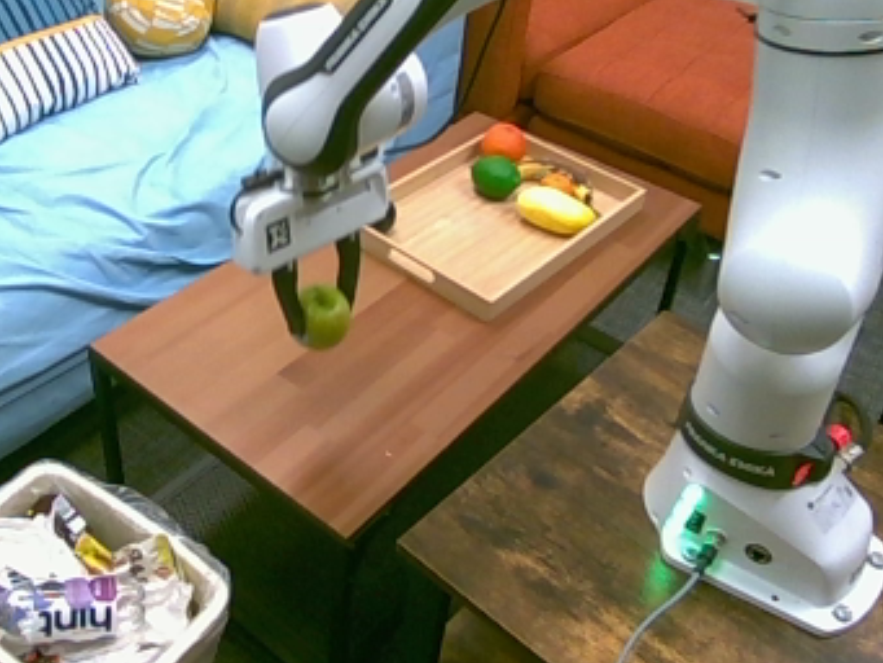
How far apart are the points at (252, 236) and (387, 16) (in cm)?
29.6
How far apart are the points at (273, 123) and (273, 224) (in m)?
0.161
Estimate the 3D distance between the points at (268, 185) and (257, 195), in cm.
1.6
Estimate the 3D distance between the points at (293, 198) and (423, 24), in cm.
29.0
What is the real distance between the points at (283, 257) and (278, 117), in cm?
20.4
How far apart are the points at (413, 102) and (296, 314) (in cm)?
28.2
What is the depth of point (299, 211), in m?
1.078
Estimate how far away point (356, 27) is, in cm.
85.8
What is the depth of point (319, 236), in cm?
110.3
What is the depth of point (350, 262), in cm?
115.5
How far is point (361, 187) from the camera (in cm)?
113.1
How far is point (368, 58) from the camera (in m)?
0.860
